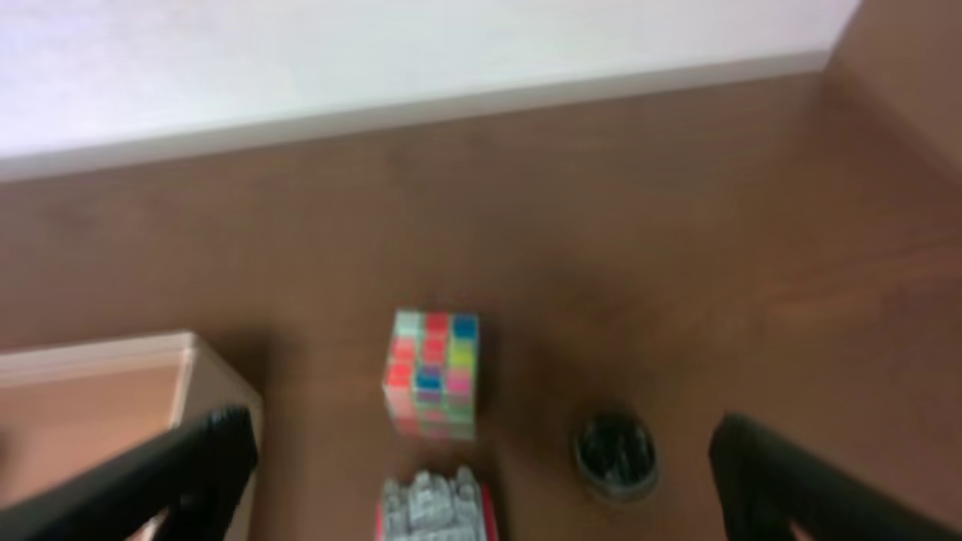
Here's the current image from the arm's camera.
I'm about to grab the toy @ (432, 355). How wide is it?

About 5.6 cm across.

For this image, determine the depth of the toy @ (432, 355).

Maybe 30.9 cm.

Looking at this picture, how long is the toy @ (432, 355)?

8.7 cm.

